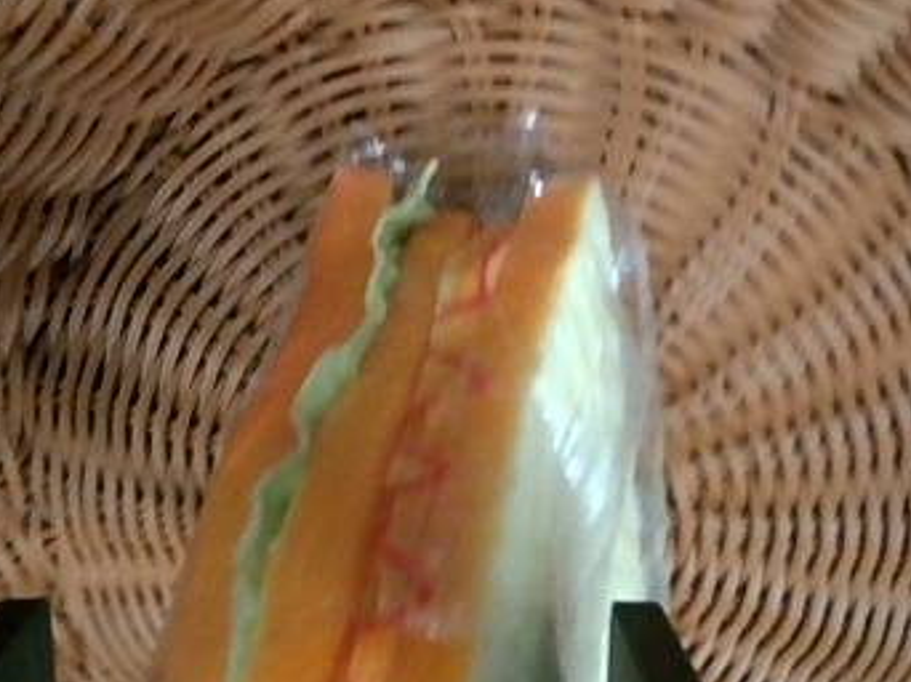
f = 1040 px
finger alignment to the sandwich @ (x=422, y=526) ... 1.3 cm right, 2.8 cm up
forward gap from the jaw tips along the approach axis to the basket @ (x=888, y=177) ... 5.2 cm
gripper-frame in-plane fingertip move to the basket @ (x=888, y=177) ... 10.6 cm right, 6.8 cm up
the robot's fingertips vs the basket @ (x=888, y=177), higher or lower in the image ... lower
